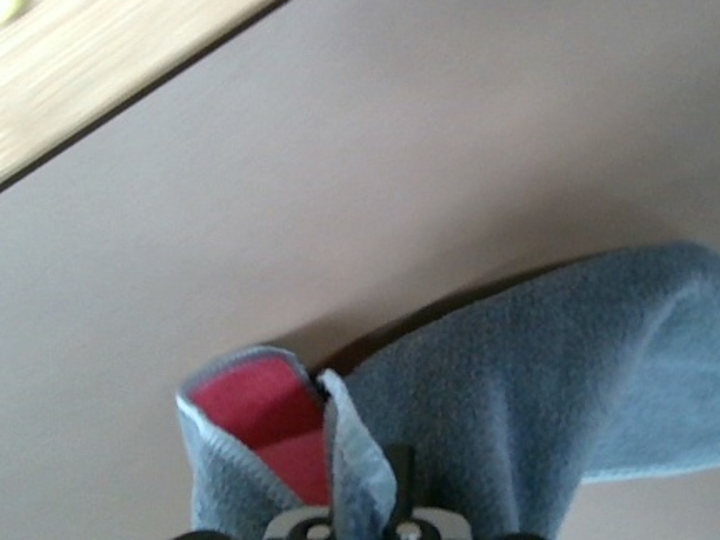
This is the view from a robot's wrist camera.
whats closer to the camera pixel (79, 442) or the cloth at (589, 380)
cloth at (589, 380)
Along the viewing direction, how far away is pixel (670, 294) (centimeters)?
20.2
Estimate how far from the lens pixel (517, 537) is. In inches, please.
4.4
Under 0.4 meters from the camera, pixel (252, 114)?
Yep
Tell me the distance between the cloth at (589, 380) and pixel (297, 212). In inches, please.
4.3
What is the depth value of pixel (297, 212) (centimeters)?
22.5
